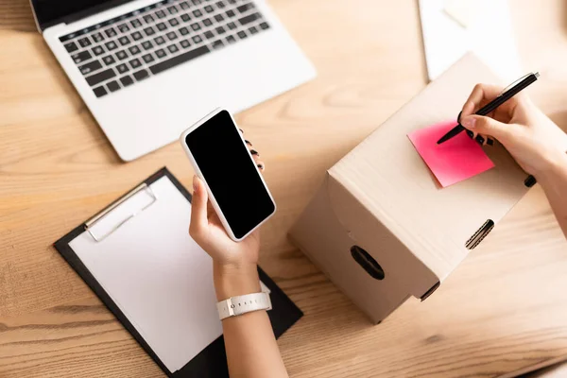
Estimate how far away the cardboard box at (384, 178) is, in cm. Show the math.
Edges: (496, 76), (311, 261)
True span ≈ 29.7 cm
Span in pixels = √((496 − 311)² + (261 − 76)²) = 262 px
Focal length ≈ 520 px
Depth = focal length × true span / span in pixels = 520 × 29.7 / 262 = 58.9 cm
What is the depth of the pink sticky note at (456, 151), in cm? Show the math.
Edges: (432, 124), (470, 177)
True span ≈ 7.6 cm
Span in pixels = √((470 − 432)² + (177 − 124)²) = 65 px
Depth = focal length × true span / span in pixels = 520 × 7.6 / 65 = 60.8 cm
